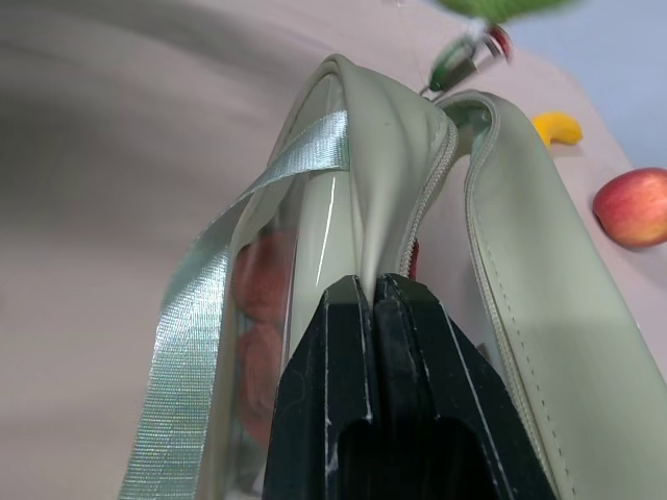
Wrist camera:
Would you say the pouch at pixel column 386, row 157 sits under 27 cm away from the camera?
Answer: Yes.
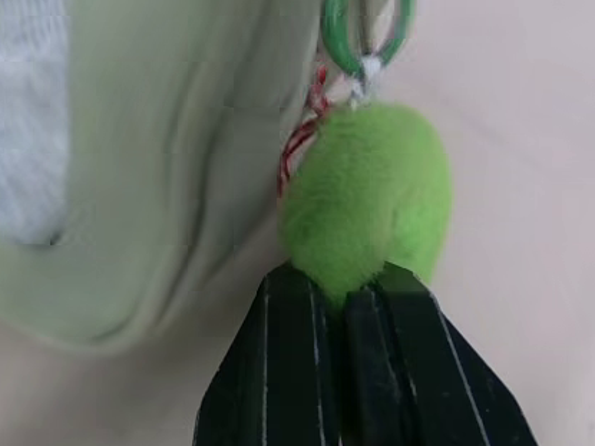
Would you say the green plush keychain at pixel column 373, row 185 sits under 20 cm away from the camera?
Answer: Yes.
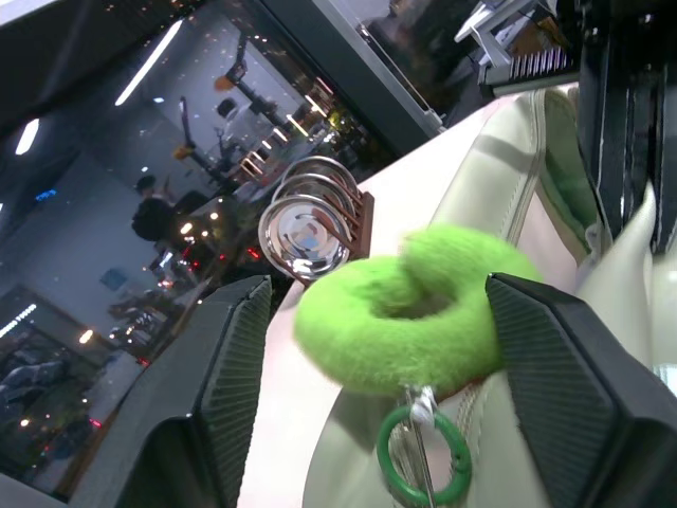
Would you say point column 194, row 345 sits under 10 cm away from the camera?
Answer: Yes.
